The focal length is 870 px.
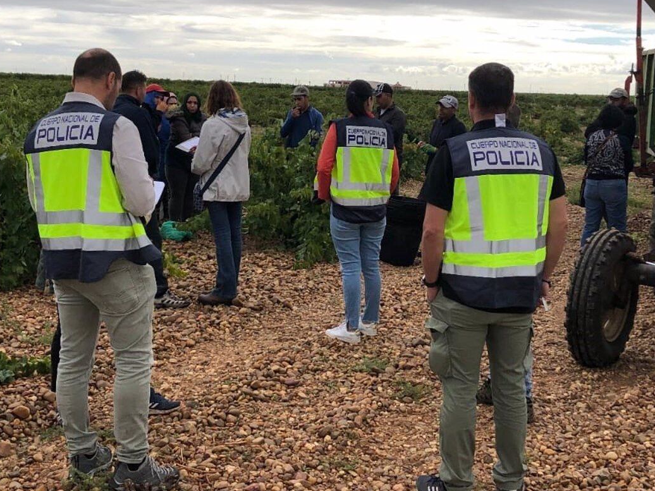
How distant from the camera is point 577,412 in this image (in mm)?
5509

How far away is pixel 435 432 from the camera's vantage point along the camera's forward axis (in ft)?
16.7

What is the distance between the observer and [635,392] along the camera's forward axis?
5843 millimetres

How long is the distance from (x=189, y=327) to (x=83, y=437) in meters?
2.77

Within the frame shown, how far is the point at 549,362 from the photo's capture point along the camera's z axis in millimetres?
6459

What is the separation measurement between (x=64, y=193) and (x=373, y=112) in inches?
243

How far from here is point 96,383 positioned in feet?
18.4

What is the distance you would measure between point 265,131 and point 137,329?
10033 millimetres

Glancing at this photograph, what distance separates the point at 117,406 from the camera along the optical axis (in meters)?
4.04

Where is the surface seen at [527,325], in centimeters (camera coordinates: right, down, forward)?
(93, 37, 406)

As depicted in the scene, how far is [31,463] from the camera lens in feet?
14.8

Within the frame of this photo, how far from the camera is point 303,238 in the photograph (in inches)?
375

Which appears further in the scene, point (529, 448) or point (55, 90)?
point (55, 90)

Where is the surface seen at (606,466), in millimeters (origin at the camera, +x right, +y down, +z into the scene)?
(1511, 1195, 4761)

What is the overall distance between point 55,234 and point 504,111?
6.83 feet

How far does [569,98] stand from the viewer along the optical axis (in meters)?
71.1

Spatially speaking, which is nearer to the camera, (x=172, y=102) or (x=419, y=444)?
(x=419, y=444)

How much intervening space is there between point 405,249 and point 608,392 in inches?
81.8

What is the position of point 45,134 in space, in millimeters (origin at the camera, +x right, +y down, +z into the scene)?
(-1242, -489, 3820)

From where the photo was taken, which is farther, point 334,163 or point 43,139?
point 334,163

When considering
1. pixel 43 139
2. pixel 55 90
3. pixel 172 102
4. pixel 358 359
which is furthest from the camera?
pixel 55 90

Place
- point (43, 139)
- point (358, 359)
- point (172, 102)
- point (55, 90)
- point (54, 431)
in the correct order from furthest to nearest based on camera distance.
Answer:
point (55, 90), point (172, 102), point (358, 359), point (54, 431), point (43, 139)

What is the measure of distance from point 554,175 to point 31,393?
335cm
